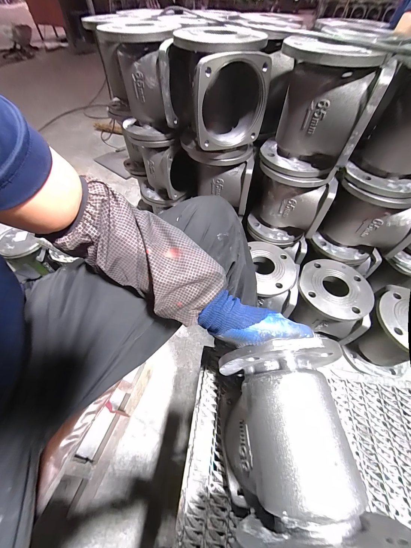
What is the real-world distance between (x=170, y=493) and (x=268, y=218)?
699mm

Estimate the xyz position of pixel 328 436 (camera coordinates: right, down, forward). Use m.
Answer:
(0.135, 0.180, 0.239)

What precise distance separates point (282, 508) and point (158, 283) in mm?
265

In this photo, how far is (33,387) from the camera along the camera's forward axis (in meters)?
0.247

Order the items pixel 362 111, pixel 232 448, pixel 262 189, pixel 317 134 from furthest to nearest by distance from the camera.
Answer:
pixel 262 189
pixel 317 134
pixel 362 111
pixel 232 448

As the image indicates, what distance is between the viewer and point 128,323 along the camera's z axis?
30.2 centimetres

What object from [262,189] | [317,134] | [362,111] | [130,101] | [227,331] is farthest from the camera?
[262,189]

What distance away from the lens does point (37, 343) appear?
26.7cm

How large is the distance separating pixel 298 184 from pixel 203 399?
1.626 feet

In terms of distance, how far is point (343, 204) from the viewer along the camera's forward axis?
1.945 feet

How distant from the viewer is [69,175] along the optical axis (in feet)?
0.704

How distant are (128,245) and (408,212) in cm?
59.3

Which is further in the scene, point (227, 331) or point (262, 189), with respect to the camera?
point (262, 189)

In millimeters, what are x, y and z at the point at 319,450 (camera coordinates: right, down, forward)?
(122, 190, 232)

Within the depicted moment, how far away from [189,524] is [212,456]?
0.081 m

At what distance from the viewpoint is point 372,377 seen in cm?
41.9

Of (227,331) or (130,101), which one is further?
(130,101)

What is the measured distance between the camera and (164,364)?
622 mm

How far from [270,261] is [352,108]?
353mm

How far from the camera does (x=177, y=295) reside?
27.3 cm

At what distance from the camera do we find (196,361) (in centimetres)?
62.8

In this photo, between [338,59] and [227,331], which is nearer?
[227,331]

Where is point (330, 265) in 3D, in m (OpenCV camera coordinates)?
(0.338, -0.022, 0.585)
